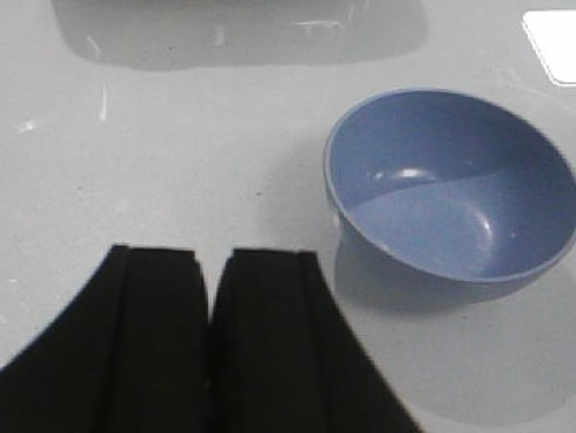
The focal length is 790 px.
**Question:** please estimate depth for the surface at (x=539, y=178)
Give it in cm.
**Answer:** It's about 46.2 cm away.

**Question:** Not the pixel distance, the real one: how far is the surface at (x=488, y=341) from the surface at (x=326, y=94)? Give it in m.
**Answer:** 0.198 m or so.

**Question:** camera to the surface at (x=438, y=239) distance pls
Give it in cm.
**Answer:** The depth is 47.1 cm.

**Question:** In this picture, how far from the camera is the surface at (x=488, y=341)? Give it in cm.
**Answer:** Roughly 43.7 cm from the viewpoint.

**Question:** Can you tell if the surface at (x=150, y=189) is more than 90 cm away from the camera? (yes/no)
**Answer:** no

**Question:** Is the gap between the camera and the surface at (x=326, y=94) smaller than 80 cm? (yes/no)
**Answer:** yes

